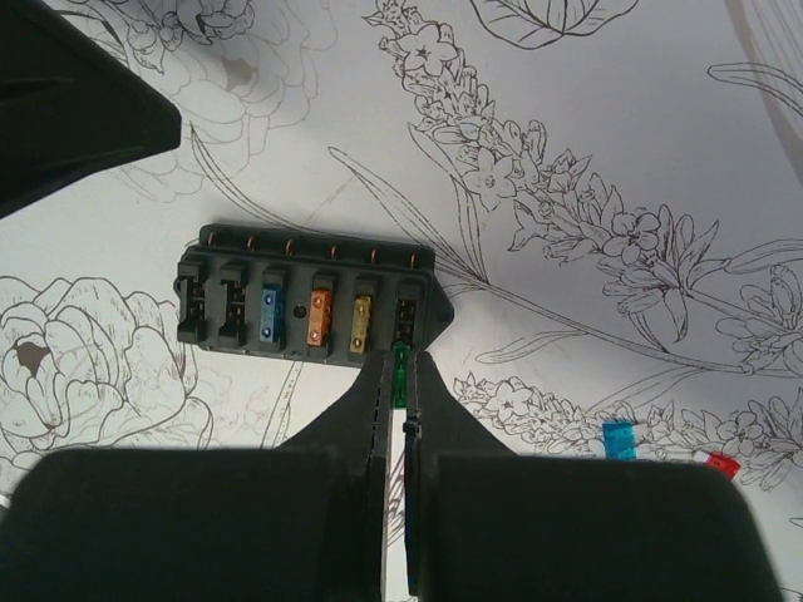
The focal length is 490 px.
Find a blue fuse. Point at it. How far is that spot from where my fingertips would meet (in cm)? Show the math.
Where the fingertips would meet: at (386, 363), depth ~ 14.9 cm
Blue fuse: at (271, 316), depth ~ 17.3 cm
Ahead = object depth - fingertip depth = 17.3 - 14.9 = 2.4 cm
Right of the fingertips ~ -4.1 cm
Down from the fingertips ~ -1.4 cm
Total distance = sqrt(ahead**2 + right**2 + down**2) = sqrt(2.4**2 + (-4.1)**2 + (-1.4)**2) = 5.0 cm
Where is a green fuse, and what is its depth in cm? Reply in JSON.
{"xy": [399, 350], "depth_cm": 14.2}
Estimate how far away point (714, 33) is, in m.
0.180
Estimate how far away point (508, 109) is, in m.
0.189
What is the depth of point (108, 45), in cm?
19.0
